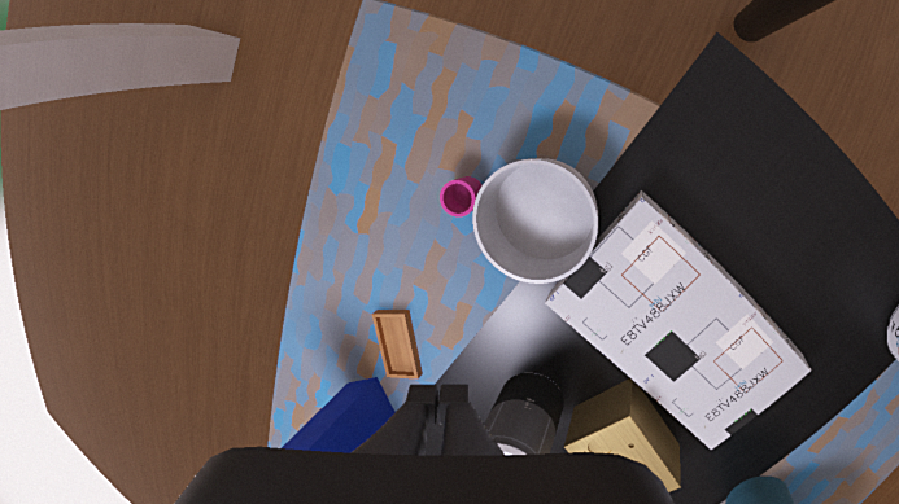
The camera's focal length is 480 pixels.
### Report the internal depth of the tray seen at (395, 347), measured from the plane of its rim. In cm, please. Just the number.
0.8

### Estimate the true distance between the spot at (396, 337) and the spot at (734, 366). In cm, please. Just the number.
33.9

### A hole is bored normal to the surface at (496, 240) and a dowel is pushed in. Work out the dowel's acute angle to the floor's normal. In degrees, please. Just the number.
84

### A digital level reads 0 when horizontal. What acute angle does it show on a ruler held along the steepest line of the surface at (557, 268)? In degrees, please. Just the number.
85

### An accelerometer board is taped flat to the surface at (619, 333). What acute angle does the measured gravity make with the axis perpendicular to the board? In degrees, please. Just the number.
0

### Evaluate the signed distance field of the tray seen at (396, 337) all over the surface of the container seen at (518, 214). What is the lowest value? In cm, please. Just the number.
12.9

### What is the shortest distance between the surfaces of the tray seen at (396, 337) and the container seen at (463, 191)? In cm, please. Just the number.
12.6

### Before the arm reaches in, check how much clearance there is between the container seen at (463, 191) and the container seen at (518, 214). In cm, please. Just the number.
0.6

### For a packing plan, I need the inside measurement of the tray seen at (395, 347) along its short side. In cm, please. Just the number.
3.1

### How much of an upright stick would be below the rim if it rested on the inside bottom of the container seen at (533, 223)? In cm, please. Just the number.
4.4

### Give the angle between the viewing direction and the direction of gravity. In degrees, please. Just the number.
28

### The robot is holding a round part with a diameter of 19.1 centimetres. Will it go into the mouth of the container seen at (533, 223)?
No.

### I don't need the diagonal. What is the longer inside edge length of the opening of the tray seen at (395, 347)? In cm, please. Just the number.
6.9

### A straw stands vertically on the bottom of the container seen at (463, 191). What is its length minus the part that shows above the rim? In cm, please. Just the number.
2.3

